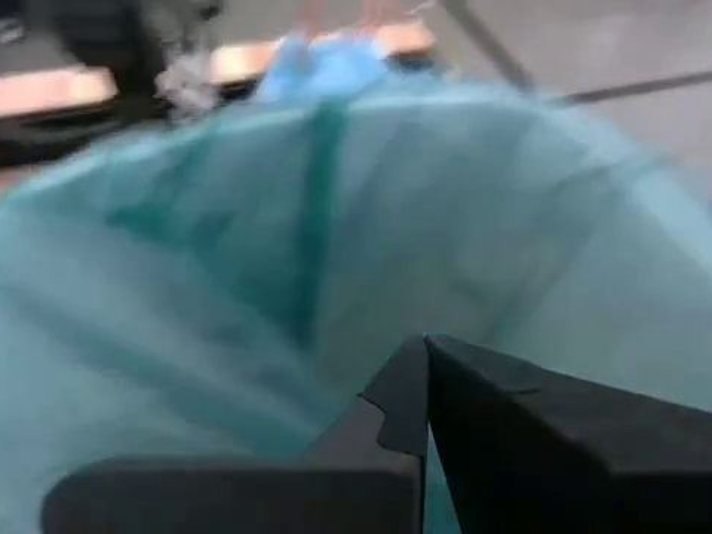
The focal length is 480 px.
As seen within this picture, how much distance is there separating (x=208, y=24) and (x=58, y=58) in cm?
63.6

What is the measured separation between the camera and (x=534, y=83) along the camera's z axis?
2.007 m

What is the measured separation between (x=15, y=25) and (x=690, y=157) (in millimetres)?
2810

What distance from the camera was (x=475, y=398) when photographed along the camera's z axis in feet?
0.234

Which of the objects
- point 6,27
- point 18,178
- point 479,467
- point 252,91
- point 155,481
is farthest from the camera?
point 6,27

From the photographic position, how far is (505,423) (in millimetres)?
63

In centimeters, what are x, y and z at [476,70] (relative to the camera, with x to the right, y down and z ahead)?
(52.3, -84.8, 204.9)

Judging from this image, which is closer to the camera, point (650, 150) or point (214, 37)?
point (650, 150)

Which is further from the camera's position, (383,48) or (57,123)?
(383,48)

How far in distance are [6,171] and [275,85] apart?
0.326m

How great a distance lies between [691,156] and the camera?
1745 millimetres

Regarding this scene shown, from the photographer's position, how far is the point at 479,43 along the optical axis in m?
2.182

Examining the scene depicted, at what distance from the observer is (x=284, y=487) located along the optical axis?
3.5 centimetres

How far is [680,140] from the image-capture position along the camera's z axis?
180.4 centimetres

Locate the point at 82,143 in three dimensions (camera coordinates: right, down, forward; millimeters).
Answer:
(-306, -139, 549)

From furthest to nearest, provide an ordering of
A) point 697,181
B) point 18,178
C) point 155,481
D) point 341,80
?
point 697,181 → point 18,178 → point 341,80 → point 155,481

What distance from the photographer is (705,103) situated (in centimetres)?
195.3

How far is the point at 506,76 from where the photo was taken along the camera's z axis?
6.666 feet

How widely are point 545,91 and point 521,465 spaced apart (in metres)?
2.197

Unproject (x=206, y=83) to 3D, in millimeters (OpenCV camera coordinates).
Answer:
(-188, -231, 615)

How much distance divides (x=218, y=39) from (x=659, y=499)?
7.949 ft

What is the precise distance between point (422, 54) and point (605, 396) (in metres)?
0.684

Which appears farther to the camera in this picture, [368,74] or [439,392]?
[368,74]
